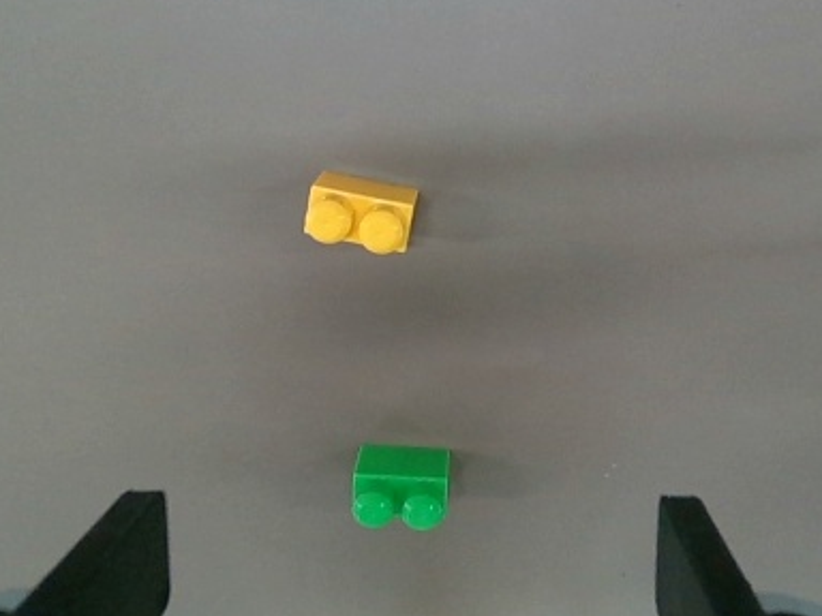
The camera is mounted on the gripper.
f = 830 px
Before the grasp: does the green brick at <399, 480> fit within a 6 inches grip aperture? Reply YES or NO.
YES.
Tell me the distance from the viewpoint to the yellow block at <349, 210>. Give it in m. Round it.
It's roughly 0.49 metres from the lens.
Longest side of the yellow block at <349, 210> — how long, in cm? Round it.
Somewhere around 6 centimetres.
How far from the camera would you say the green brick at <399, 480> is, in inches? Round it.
22 inches.
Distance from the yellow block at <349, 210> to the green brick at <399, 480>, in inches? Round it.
~7 inches
